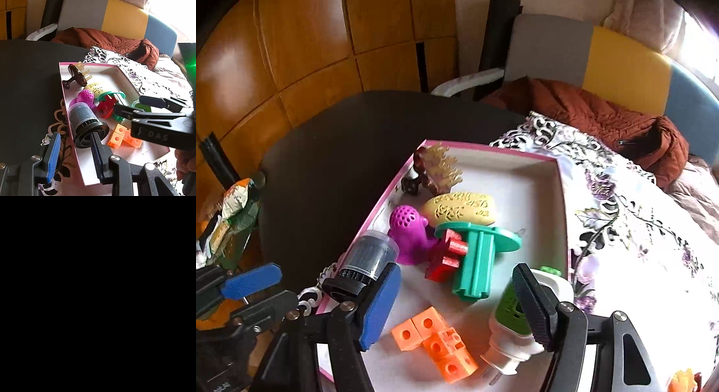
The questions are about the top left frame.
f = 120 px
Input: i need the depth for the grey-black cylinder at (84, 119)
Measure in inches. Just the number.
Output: 6.9
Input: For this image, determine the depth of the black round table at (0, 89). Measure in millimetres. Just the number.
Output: 220
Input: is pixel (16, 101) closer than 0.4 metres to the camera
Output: yes
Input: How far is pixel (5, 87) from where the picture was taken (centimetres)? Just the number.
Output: 22.8
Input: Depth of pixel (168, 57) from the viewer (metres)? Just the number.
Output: 0.946
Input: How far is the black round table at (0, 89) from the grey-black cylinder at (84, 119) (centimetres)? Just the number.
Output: 23.0
